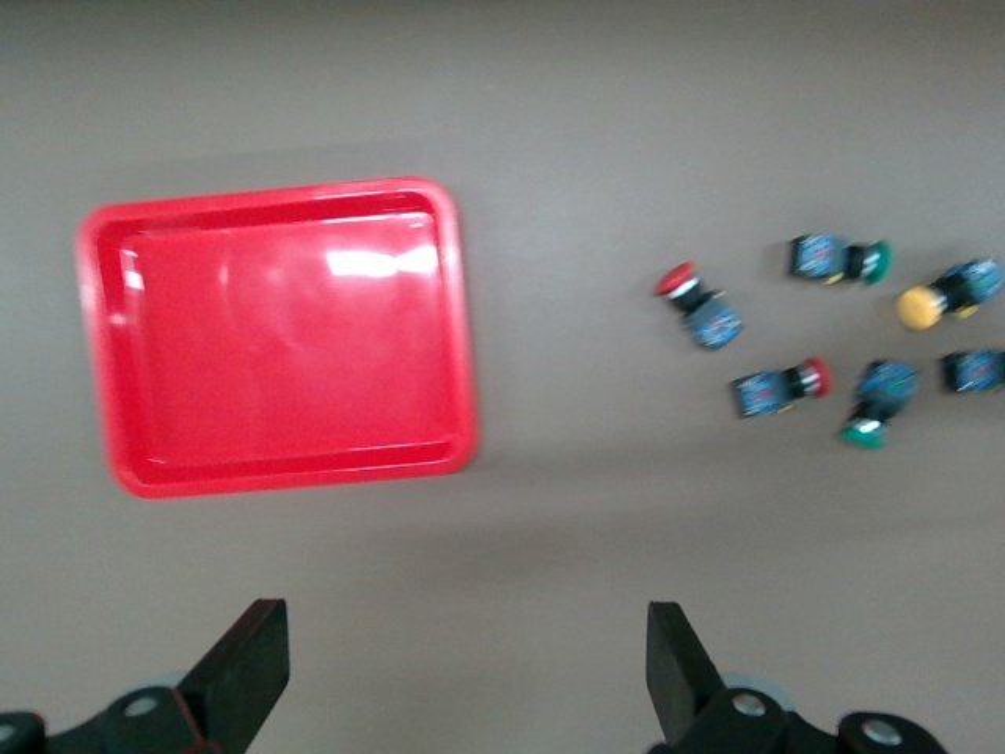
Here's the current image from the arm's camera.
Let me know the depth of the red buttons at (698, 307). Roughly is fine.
54 cm.
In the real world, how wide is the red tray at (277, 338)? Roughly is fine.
34 cm.
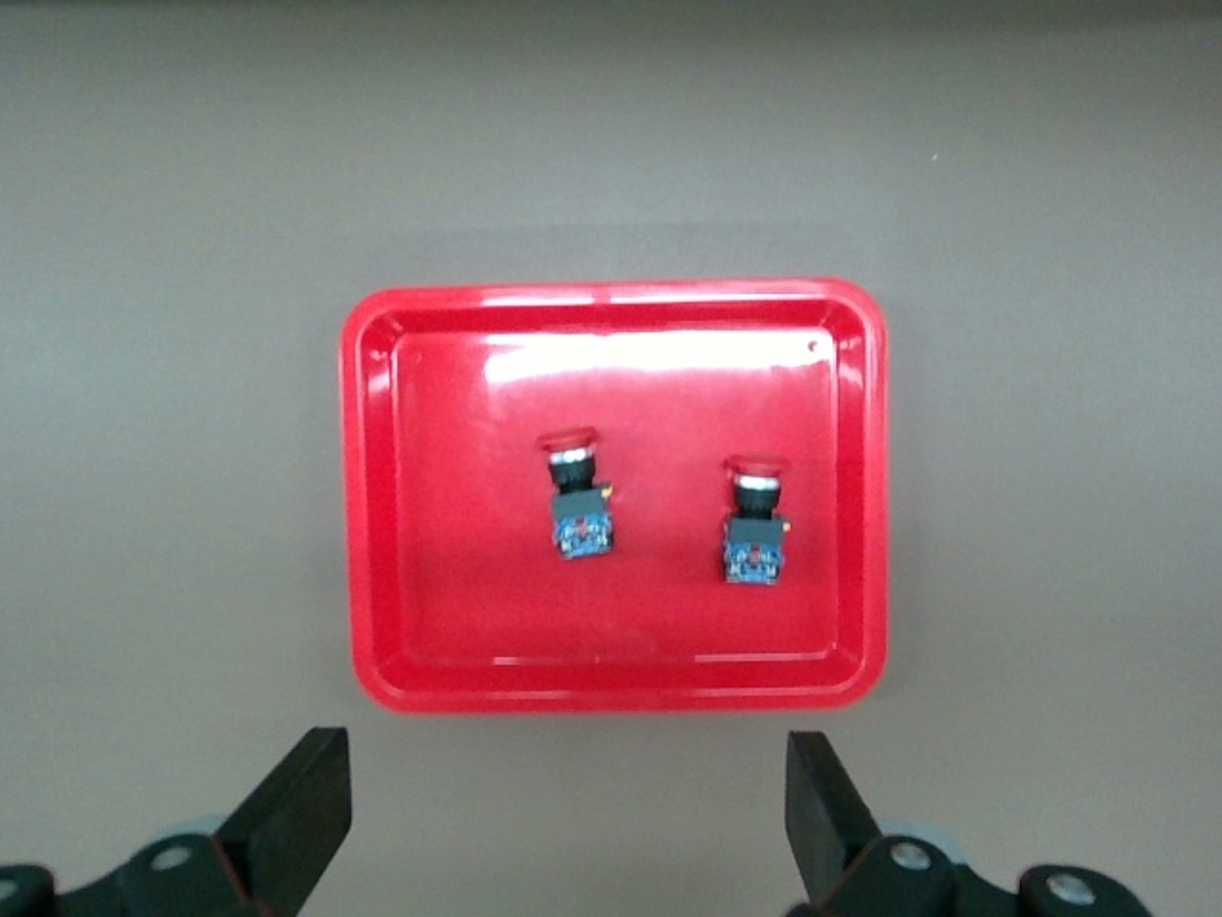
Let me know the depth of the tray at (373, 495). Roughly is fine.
46 cm.
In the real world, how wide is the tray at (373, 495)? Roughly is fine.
33 cm.
